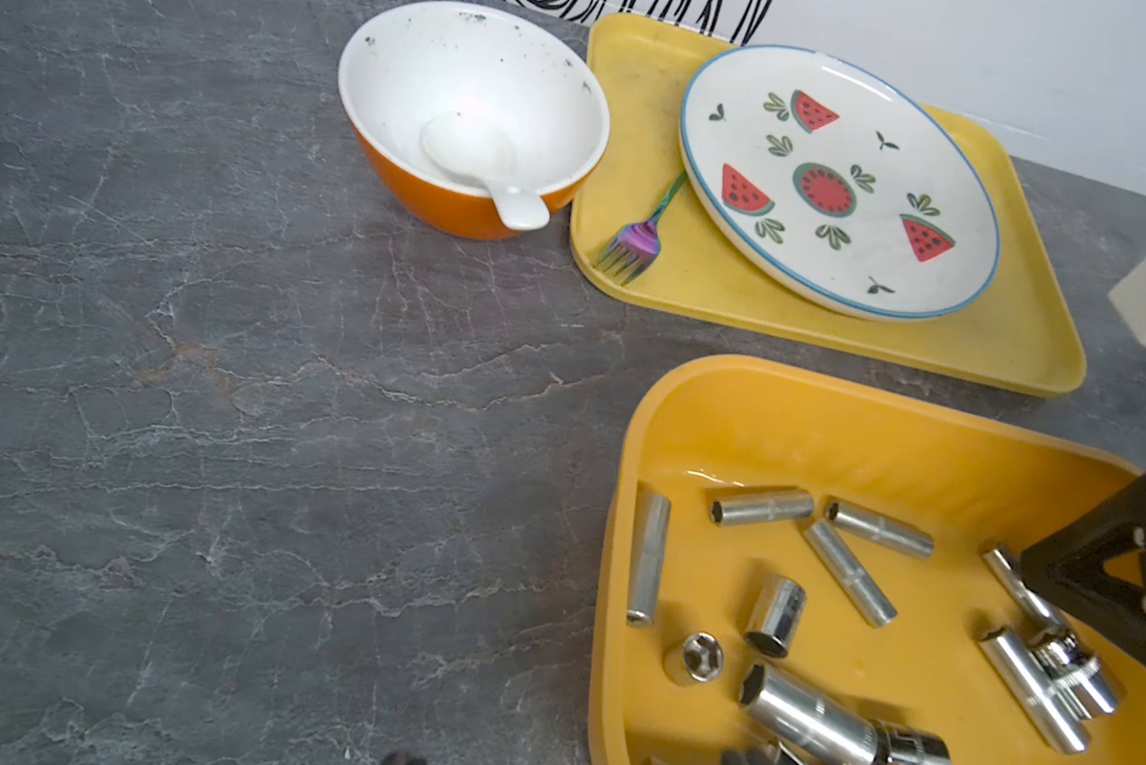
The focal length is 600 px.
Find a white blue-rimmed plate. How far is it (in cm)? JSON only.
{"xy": [839, 185], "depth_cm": 37.1}
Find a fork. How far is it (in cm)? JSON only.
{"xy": [635, 249], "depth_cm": 31.3}
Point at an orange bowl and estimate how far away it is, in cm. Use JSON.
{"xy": [430, 57], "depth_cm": 29.2}
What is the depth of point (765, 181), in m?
0.36
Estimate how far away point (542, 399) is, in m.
0.27
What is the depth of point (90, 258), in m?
0.25
